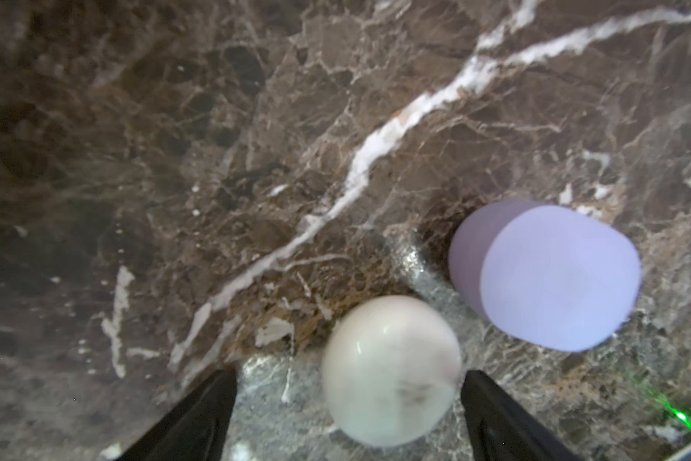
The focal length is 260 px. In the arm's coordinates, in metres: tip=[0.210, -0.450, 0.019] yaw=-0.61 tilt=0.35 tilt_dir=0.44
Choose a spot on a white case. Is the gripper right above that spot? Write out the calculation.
White case: at (389, 370)
Where the gripper would land: (348, 383)
Offset right in the picture ≈ 0.011 m
Offset up in the picture ≈ 0.012 m
Picture right, in the arm's axes = (cos(yaw), sin(yaw)) = (cos(-0.61), sin(-0.61)) = (0.820, -0.573)
Picture up, in the arm's axes = (-sin(yaw), cos(yaw)) = (0.573, 0.820)
Move = offset right * picture right + offset up * picture up = 0.011 * (0.820, -0.573) + 0.012 * (0.573, 0.820) = (0.016, 0.004) m
Target = tip + move = (0.210, -0.450) + (0.016, 0.004) = (0.226, -0.446) m
Distance to move = sqrt(0.016^2 + 0.004^2) = 0.016 m
Lined up (within 0.02 m)? 0.016 < 0.02, so yes
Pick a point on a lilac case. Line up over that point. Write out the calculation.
Lilac case: at (545, 277)
Where the gripper would land: (348, 383)
Offset right in the picture ≈ 0.058 m
Offset up in the picture ≈ 0.041 m
Picture right, in the arm's axes = (cos(yaw), sin(yaw)) = (cos(-0.61), sin(-0.61)) = (0.820, -0.573)
Picture up, in the arm's axes = (-sin(yaw), cos(yaw)) = (0.573, 0.820)
Move = offset right * picture right + offset up * picture up = 0.058 * (0.820, -0.573) + 0.041 * (0.573, 0.820) = (0.071, 0.000) m
Target = tip + move = (0.210, -0.450) + (0.071, 0.000) = (0.281, -0.450) m
Distance to move = sqrt(0.071^2 + 0.000^2) = 0.071 m
Lined up before the move (within 0.02 m)? 0.071 >= 0.02, so no
